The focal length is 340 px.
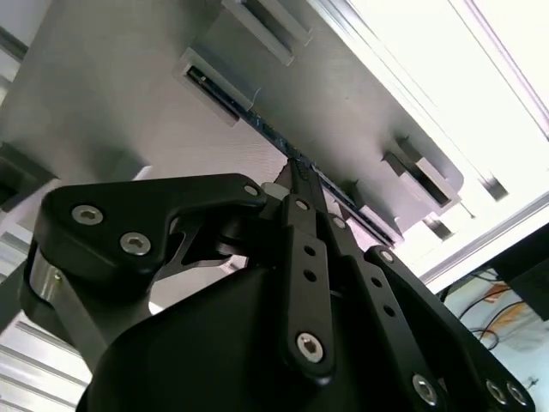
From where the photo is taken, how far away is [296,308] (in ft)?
0.241

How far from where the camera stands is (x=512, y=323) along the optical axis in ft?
4.169

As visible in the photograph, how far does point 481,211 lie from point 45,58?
25.6 cm

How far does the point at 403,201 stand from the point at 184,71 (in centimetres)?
13.8

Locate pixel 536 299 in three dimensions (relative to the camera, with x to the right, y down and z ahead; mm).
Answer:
(665, 244, 848)

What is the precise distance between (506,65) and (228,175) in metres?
0.151

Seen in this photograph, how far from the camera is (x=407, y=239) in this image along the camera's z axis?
221mm

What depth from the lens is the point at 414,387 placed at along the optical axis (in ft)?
0.215

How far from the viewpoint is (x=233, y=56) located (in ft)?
0.525

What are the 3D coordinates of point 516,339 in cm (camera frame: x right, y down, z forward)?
(96.2, 53.9, 132.8)

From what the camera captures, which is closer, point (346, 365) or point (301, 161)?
point (346, 365)

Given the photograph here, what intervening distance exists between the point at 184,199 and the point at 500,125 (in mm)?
176

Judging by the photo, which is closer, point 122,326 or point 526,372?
point 122,326

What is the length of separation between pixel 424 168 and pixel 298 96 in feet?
0.231

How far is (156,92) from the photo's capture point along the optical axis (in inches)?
6.67

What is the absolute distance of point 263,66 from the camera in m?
0.162

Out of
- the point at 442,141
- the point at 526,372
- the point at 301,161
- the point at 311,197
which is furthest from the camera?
the point at 526,372

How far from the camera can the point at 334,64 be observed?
16.2 centimetres

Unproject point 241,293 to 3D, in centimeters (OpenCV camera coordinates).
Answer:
(-0.8, 2.1, 8.0)

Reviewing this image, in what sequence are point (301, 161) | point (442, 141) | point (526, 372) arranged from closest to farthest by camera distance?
1. point (301, 161)
2. point (442, 141)
3. point (526, 372)

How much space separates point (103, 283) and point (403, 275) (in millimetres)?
92

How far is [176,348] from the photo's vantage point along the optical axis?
0.061m

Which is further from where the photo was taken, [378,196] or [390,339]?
[378,196]
